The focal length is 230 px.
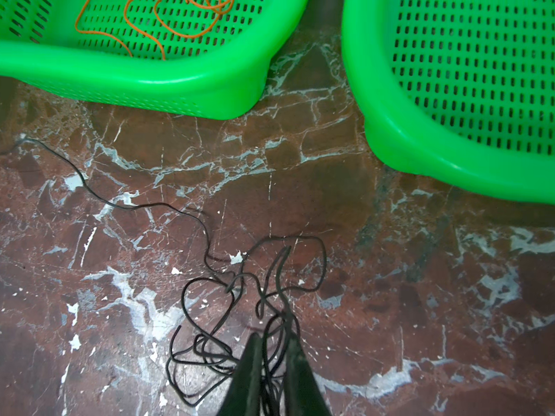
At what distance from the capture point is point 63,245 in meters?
0.191

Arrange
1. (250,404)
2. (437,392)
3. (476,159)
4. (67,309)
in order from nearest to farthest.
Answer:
(250,404) < (476,159) < (437,392) < (67,309)

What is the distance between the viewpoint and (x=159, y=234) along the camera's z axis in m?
0.188

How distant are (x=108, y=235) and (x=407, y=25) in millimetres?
292

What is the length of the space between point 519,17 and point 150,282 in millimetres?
348

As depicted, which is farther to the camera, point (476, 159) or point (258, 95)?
point (258, 95)

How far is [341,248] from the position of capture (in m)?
0.179

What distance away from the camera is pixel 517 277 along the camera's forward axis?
0.170 m

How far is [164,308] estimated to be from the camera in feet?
0.588

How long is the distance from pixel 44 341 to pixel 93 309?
4.7 centimetres

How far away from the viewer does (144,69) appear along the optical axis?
99 mm

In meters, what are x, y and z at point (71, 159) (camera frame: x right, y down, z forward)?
(-0.182, -0.040, 0.202)

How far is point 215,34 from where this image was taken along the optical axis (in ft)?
0.664

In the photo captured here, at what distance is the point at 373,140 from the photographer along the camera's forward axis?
0.555ft

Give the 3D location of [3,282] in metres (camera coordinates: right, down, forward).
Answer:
(-0.231, 0.058, 0.189)

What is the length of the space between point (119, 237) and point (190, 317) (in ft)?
0.279

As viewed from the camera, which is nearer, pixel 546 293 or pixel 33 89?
pixel 546 293

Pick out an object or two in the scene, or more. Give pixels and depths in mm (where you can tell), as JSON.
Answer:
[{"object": "red-brown marble tabletop", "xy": [413, 288], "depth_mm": 172}, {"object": "thin black wire", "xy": [264, 295]}]
